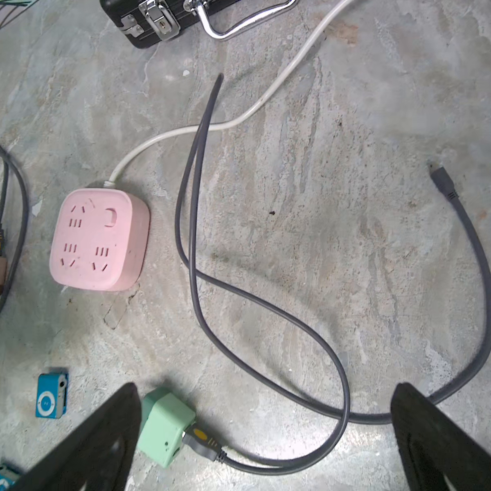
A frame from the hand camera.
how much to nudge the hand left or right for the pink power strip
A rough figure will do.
It comes to 0.17 m left.

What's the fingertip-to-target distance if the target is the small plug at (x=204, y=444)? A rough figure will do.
Approximately 0.19 m.

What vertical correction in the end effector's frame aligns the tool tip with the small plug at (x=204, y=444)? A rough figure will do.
It's 0.16 m down in the gripper's frame.

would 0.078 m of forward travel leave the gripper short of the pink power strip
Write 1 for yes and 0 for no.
1

